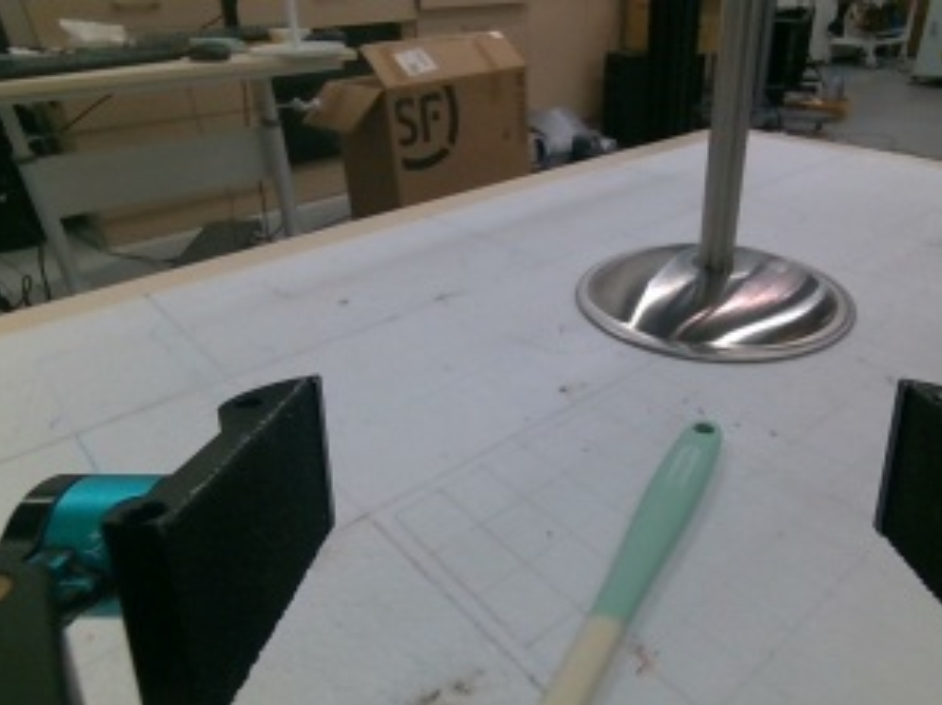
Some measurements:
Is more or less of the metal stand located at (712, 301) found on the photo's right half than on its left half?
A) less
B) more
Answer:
B
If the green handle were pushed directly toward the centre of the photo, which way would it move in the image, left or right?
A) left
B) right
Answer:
A
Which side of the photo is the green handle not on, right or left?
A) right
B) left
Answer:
B
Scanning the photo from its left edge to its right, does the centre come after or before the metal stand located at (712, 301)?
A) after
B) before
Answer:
B
